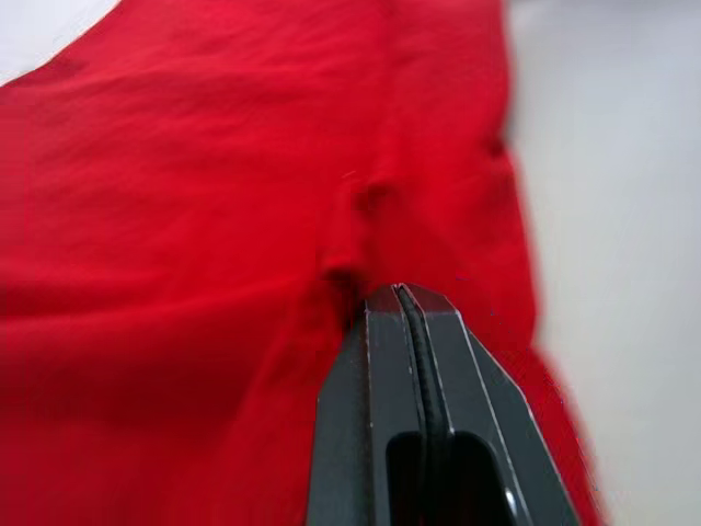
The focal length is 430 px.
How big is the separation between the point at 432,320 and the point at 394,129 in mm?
108

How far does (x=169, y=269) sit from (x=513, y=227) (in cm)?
10.8

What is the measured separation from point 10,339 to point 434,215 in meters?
0.128

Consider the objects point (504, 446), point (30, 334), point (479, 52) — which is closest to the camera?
point (504, 446)

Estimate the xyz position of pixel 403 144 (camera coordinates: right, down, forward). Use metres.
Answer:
(0.019, -0.042, 0.153)

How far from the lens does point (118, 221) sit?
15.3 cm

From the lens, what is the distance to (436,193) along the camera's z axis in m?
0.132

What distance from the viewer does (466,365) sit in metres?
0.064

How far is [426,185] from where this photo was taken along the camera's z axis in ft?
0.443

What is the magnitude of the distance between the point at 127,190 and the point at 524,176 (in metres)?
0.145

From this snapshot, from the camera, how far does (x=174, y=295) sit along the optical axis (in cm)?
12.7

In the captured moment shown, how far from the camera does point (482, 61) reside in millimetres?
183

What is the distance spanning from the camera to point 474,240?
12.3 cm

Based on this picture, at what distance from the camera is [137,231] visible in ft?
0.489

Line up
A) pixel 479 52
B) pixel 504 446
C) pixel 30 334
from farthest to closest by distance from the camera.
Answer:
pixel 479 52 → pixel 30 334 → pixel 504 446

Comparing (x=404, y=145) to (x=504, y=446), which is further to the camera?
(x=404, y=145)

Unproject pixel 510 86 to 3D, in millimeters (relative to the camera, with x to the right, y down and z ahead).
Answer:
(66, -73, 176)

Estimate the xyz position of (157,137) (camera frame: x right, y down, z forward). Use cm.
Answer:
(-7.9, -5.1, 17.4)

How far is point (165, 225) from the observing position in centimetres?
15.0

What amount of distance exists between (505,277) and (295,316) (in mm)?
59

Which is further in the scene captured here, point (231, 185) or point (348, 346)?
point (231, 185)

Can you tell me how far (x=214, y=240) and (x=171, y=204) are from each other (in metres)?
0.027

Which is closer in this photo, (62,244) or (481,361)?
(481,361)
